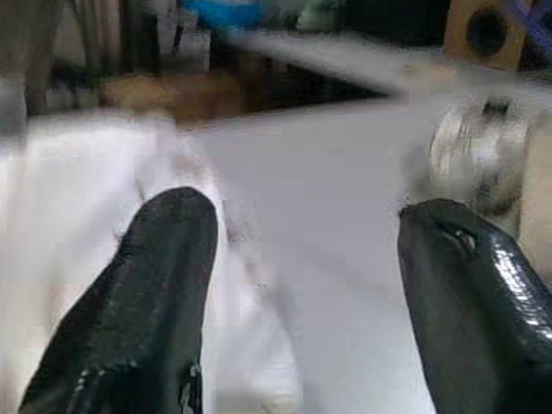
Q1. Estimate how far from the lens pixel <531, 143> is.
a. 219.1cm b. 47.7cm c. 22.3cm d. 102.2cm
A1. b

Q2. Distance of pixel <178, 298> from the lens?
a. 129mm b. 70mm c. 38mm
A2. b

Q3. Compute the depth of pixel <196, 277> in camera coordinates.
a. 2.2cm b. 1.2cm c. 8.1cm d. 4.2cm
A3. c

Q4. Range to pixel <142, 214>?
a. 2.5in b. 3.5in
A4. b

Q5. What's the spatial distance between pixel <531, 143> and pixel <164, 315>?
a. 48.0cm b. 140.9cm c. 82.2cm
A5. a

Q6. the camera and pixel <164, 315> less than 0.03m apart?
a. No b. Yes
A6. a

